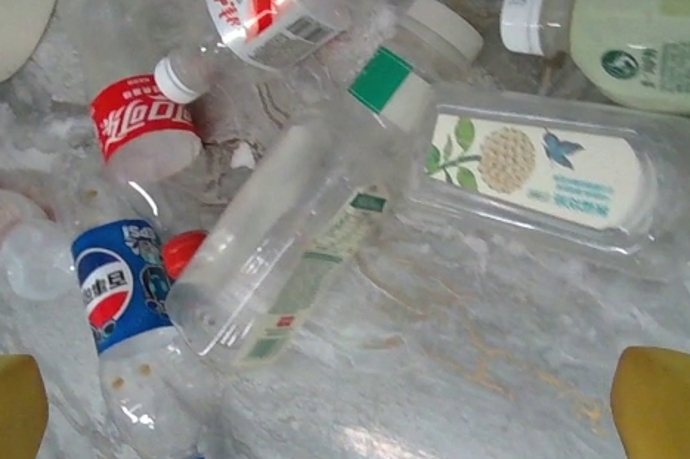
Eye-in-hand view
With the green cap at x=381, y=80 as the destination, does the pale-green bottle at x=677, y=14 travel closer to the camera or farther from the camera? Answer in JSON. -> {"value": "farther"}
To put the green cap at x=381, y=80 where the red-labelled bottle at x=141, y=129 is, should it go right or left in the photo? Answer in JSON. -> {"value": "left"}
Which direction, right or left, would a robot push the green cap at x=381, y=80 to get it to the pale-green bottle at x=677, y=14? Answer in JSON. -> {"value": "right"}
